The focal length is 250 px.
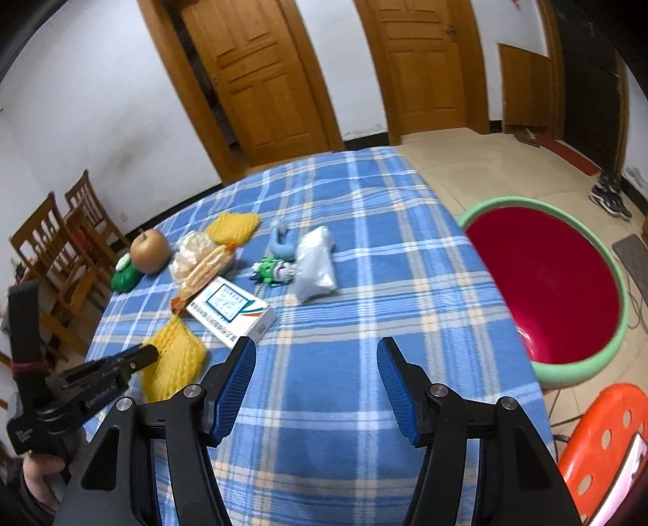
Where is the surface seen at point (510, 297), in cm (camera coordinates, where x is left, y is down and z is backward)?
(-33.7, 3.7, -34.5)

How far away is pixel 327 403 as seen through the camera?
0.154 meters

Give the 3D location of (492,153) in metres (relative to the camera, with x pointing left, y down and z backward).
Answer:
(-1.249, -0.886, -1.311)

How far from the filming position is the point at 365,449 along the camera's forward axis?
126 mm

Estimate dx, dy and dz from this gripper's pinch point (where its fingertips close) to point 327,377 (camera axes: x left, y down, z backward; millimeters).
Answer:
(-5, 34, -37)

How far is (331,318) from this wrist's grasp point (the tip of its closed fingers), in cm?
7.0

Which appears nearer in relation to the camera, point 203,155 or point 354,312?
point 354,312

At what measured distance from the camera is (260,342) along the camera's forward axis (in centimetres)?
20.2

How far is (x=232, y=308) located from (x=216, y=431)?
15.5 centimetres

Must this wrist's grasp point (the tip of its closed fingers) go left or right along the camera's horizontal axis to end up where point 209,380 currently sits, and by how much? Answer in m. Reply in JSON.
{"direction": "left", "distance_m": 0.042}

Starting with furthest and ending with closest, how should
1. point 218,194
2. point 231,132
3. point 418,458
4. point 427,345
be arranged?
1. point 231,132
2. point 218,194
3. point 427,345
4. point 418,458

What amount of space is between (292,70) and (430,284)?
1949mm

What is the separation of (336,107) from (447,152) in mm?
836

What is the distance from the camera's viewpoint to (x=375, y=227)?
259 mm

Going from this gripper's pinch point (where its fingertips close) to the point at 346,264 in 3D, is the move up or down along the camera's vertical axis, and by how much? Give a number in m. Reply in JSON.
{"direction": "up", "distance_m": 0.049}

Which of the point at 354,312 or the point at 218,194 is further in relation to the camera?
the point at 218,194

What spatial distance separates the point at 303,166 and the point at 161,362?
0.355 meters

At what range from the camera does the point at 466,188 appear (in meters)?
1.129

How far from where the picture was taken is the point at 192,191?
179.3 centimetres

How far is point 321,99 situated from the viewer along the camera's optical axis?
1418 mm

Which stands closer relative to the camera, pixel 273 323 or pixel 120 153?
pixel 273 323

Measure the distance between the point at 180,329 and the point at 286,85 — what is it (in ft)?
6.446

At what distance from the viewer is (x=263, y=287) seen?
0.244 meters

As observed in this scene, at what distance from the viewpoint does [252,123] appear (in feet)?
5.852

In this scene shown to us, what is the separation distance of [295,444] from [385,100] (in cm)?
194.4

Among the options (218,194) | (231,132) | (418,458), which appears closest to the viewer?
(418,458)

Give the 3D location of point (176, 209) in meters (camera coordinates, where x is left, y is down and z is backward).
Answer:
(1.242, -0.588, -1.886)
